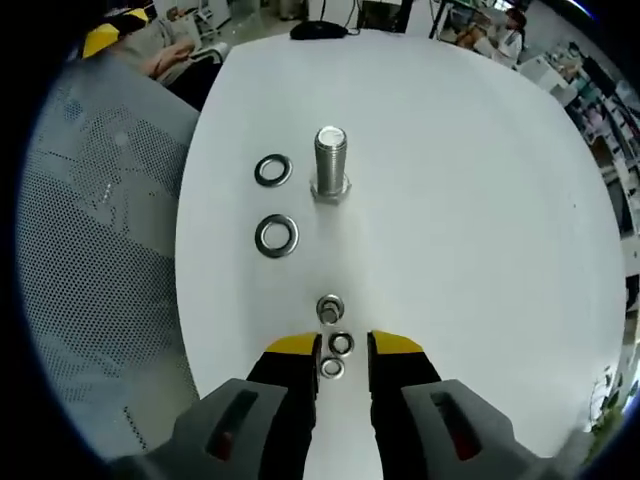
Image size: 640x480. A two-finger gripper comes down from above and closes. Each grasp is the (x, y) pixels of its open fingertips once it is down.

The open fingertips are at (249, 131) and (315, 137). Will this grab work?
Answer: No

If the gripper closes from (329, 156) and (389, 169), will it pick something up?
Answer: No

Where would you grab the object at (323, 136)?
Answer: [[286, 165], [374, 165]]

